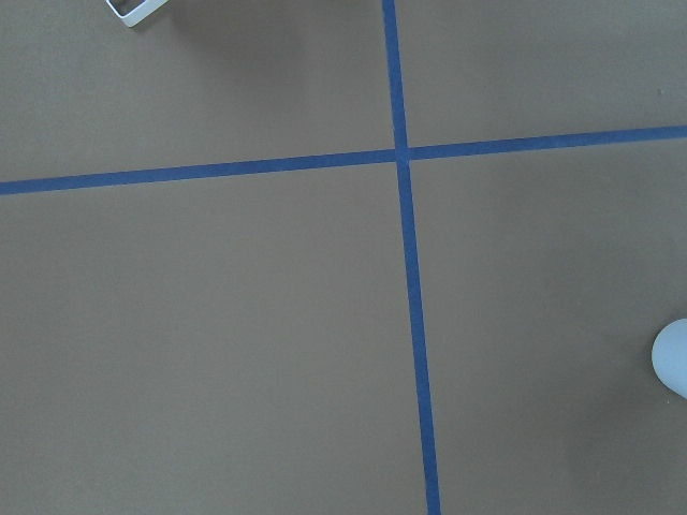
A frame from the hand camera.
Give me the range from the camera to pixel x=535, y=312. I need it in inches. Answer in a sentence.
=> The estimated depth of pixel x=535, y=312 from the camera is 15.1 inches.
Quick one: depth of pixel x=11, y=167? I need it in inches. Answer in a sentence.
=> The estimated depth of pixel x=11, y=167 from the camera is 15.3 inches.
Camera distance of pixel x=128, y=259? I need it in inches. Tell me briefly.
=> Pixel x=128, y=259 lies at roughly 15.2 inches from the camera.
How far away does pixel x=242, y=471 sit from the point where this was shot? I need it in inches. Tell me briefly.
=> The distance from the camera to pixel x=242, y=471 is 15.0 inches.
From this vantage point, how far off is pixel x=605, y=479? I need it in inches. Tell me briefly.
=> In camera coordinates, pixel x=605, y=479 has a depth of 15.0 inches.
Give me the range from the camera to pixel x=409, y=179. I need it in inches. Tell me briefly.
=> The camera's distance to pixel x=409, y=179 comes out to 15.2 inches.
